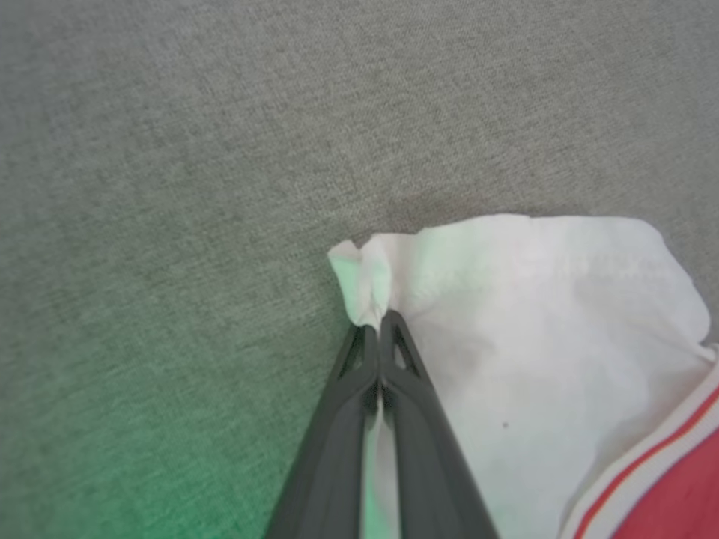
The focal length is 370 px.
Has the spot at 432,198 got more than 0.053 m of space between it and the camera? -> yep
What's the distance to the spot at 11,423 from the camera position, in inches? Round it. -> 4 in
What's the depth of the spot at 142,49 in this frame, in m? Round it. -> 0.12 m
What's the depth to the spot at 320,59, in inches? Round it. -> 5 in
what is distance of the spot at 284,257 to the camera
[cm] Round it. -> 12 cm
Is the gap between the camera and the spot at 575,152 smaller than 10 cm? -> nope
